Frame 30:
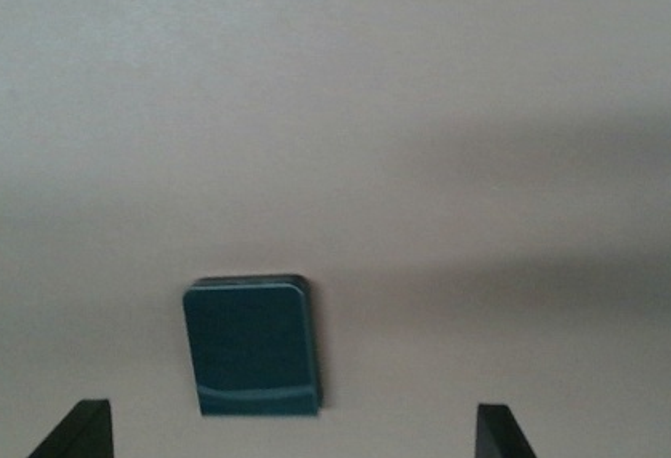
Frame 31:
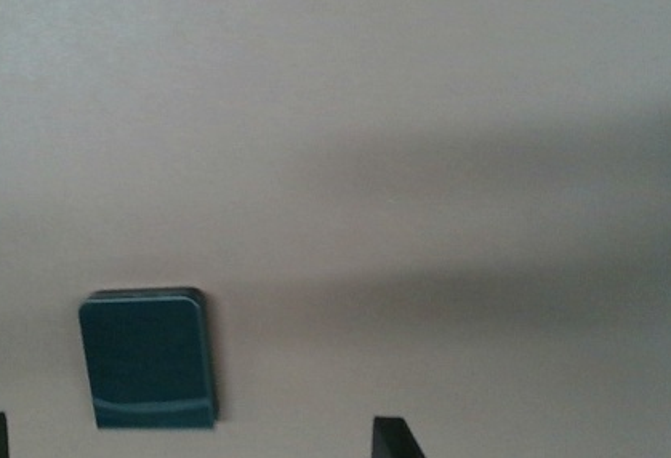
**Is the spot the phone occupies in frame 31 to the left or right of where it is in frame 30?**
left

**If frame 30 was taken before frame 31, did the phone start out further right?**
yes

